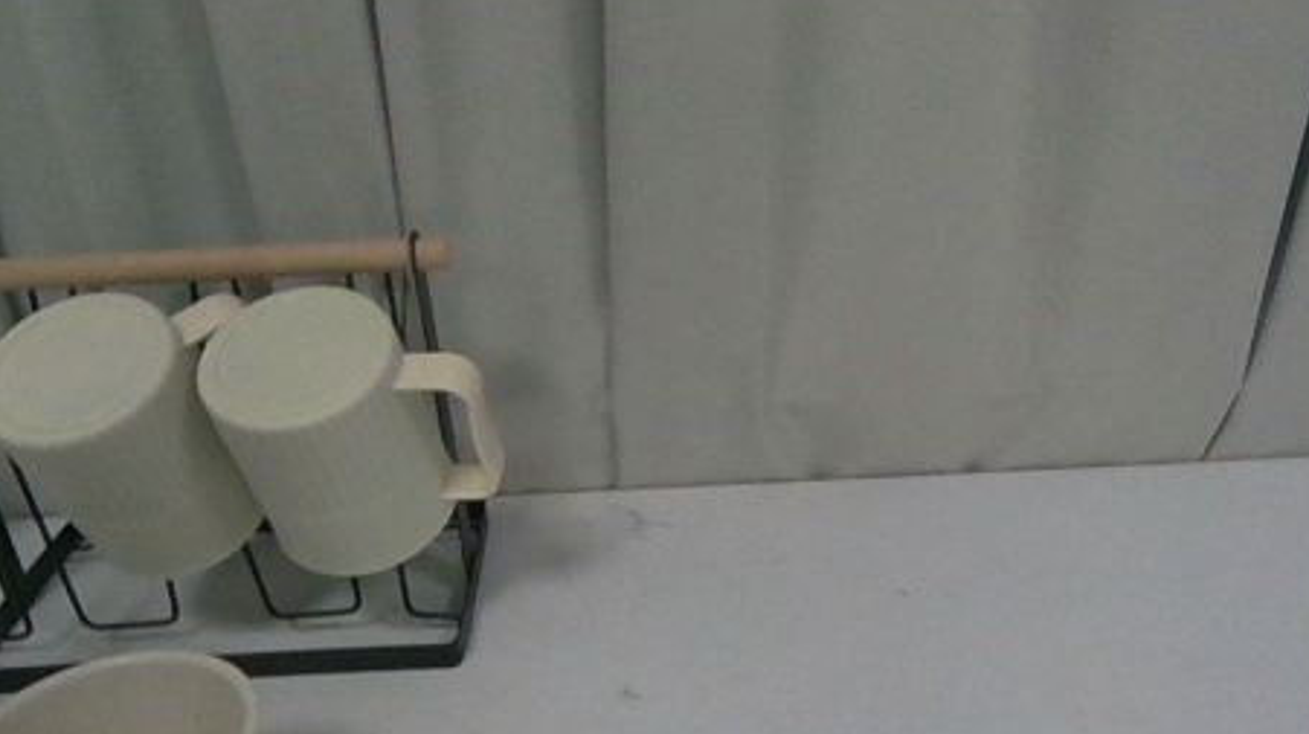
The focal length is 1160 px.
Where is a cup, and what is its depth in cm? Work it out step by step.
Position in the image: (317, 396)
Endpoints: (287, 290), (426, 542)
Size in pixels = √((426 - 287)² + (542 - 290)²) = 288 px
Physical size ≈ 11.6 cm
Distance = focal length × physical size / size in pixels = 1160 × 11.6 / 288 = 46.7 cm
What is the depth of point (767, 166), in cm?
53.2
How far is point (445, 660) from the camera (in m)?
0.532
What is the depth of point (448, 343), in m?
0.567
